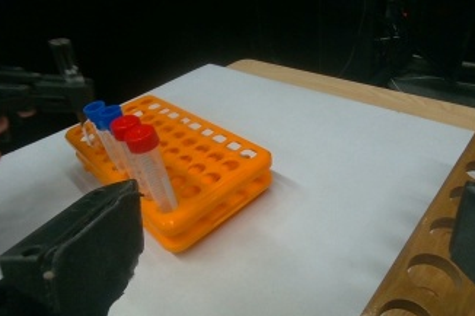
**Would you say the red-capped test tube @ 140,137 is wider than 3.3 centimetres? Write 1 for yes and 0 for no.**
0

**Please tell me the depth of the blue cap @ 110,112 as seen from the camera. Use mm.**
About 238 millimetres from the camera.

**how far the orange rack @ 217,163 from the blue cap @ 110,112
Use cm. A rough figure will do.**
Around 10 centimetres.

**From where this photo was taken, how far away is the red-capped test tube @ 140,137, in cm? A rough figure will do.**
20 centimetres, roughly.

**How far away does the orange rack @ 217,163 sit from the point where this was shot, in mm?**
296 millimetres.

